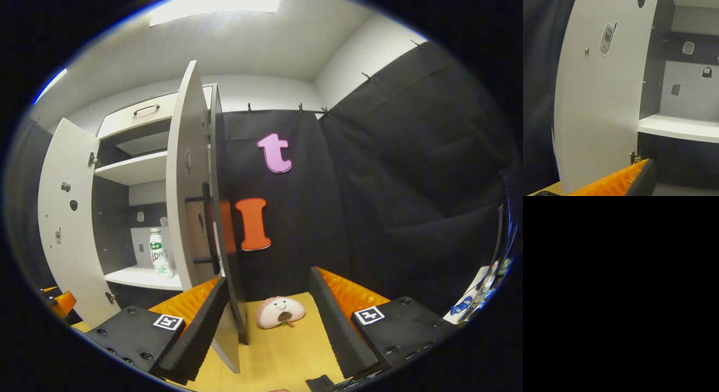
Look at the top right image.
The image puts the point at (571, 63) at a depth of 25.8 cm.
Straight-line distance, the point at (673, 168) to the point at (621, 72): 47.4 cm.
The point at (673, 168) is at a depth of 67.9 cm.
